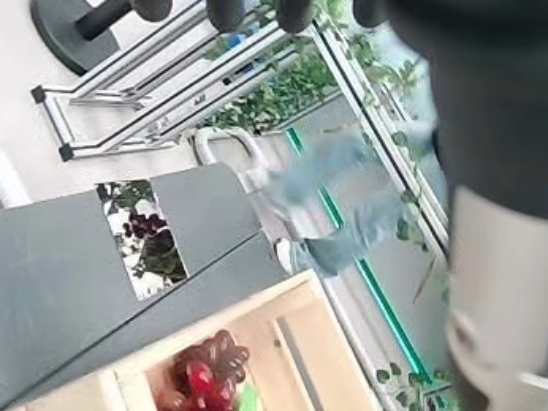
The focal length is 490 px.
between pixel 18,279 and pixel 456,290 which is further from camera Pixel 18,279.
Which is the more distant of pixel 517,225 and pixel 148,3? Pixel 148,3.
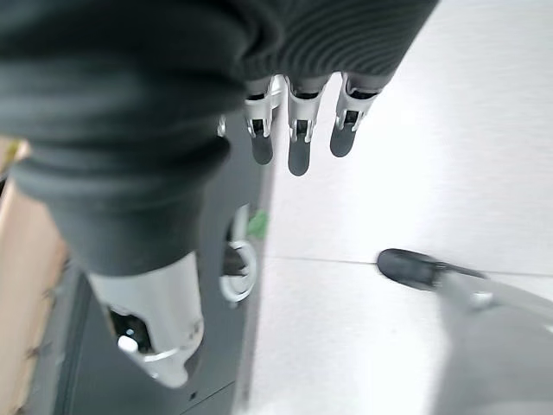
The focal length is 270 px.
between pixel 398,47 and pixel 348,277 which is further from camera Pixel 348,277.
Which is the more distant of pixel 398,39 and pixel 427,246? Pixel 427,246.
